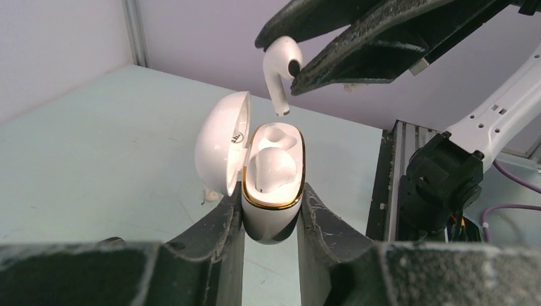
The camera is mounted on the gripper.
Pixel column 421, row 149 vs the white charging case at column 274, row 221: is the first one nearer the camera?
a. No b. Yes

a. No

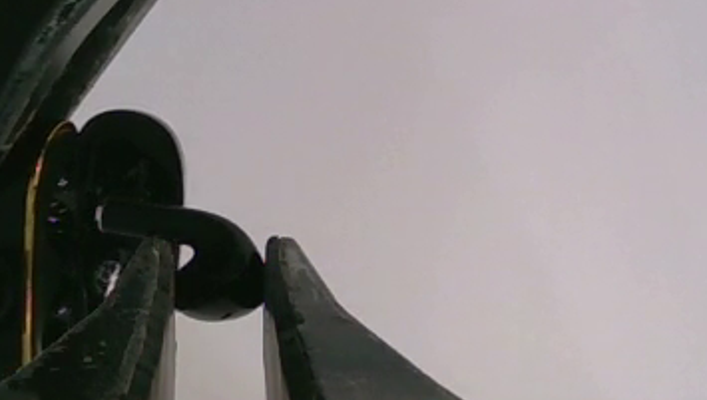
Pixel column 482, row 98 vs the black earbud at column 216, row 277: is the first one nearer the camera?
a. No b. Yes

a. No

